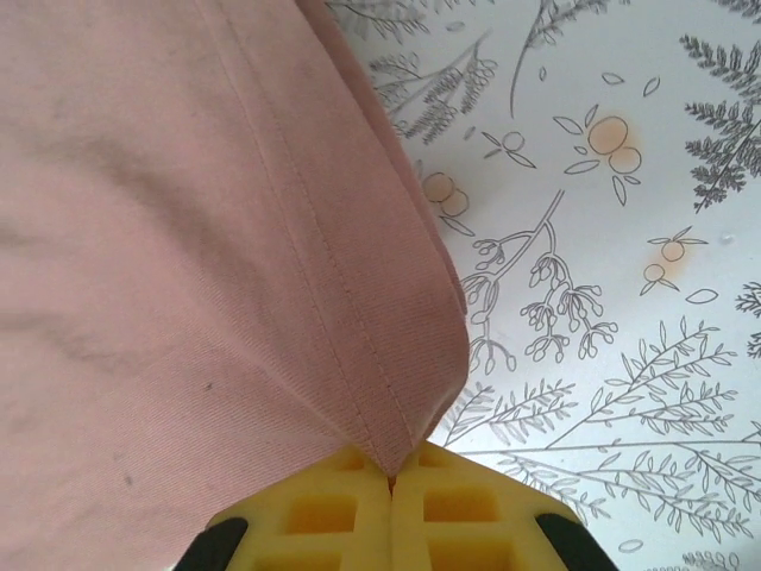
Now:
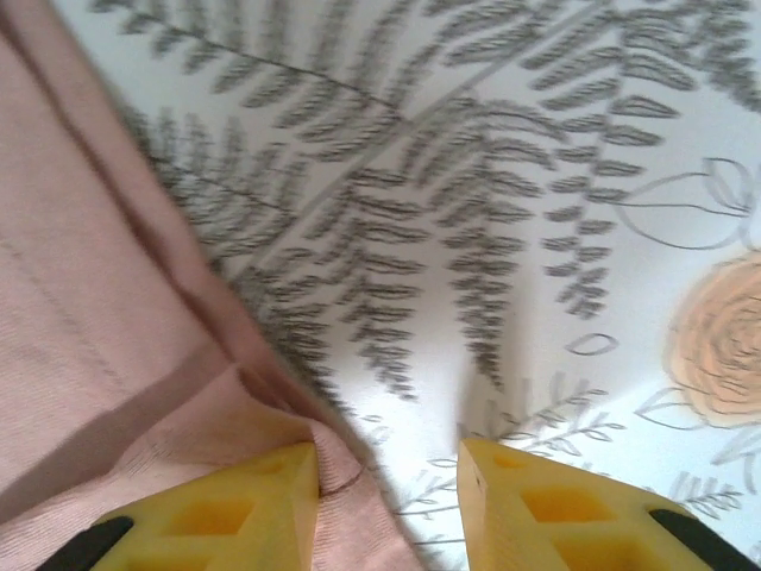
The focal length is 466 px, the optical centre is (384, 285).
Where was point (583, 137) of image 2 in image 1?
out of view
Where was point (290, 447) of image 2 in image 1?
on the gripper
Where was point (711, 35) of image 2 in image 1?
out of view
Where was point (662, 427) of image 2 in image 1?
out of view
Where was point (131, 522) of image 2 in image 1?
on the gripper
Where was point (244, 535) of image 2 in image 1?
on the gripper
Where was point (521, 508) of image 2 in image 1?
on the gripper
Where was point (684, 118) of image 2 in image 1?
out of view
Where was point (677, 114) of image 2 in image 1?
out of view
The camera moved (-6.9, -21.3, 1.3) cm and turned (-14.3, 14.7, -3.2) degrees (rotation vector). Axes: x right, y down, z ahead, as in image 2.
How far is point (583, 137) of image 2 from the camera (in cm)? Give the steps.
Match in image 1: out of view, so can't triangulate
Depth ~ 7.9 cm
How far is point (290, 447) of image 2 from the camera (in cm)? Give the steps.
Match in image 1: it moves with the camera, so can't triangulate
Depth ~ 8.6 cm
